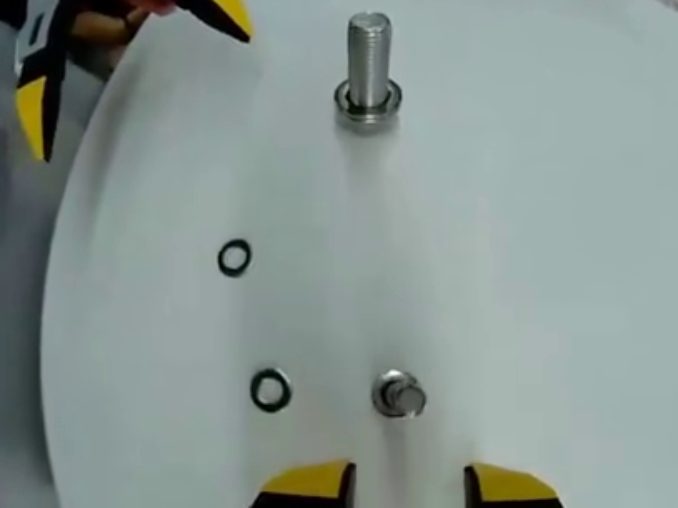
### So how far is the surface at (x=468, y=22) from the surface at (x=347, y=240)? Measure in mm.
223mm

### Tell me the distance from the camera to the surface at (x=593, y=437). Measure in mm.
119mm

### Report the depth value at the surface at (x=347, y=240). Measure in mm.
166mm

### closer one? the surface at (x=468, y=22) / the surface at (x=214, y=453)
The surface at (x=214, y=453)

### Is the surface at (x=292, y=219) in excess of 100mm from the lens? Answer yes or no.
Yes

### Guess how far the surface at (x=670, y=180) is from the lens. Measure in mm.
169mm

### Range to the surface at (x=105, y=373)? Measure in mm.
155mm

